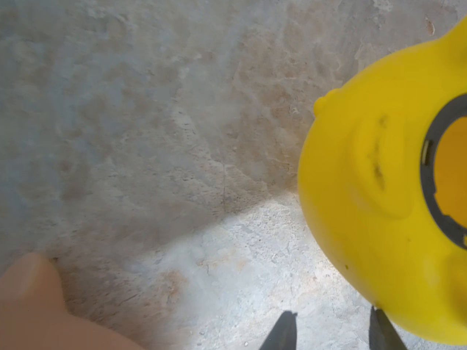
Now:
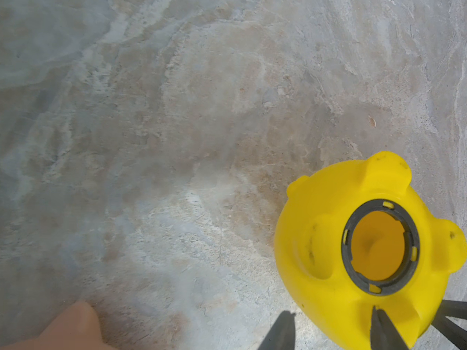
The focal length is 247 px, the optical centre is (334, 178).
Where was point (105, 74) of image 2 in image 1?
out of view
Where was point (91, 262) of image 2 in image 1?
[46, 200]
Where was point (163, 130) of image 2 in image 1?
[129, 11]
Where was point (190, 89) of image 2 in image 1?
out of view
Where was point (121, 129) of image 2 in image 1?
[63, 4]
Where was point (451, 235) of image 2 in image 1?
moved
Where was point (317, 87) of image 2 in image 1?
out of view
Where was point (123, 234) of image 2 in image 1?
[87, 165]
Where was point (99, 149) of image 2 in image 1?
[32, 34]
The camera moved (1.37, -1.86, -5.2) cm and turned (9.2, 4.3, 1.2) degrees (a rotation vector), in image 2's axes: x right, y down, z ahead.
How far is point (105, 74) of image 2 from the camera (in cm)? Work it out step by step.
Match in image 1: out of view, so can't triangulate
Estimated depth ≈ 14.8 cm
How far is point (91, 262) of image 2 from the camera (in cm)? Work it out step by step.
Match in image 1: (46, 200)
Lens distortion: small, but non-square pixels can throw off triangulation
Estimated depth ≈ 14.3 cm
